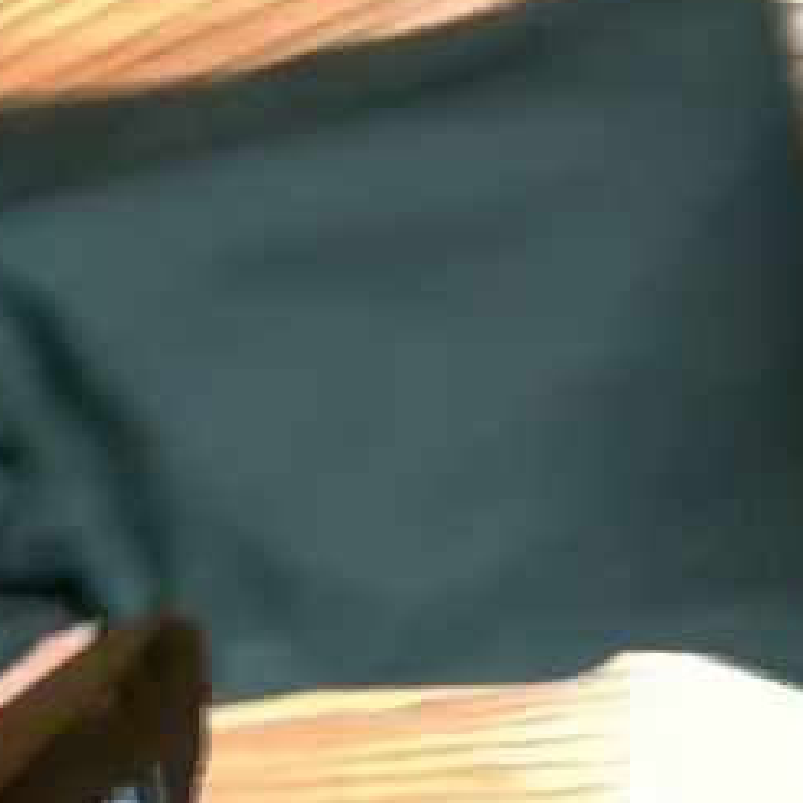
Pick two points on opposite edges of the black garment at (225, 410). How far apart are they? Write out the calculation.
Actual size ≈ 17.0 cm
Edge pixels: (177, 86), (268, 693)
Apparent size = sqrt((268 - 177)^2 + (693 - 86)^2) = 614 px
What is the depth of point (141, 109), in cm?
27.8
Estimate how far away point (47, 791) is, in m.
0.07
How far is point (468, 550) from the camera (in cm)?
26.3
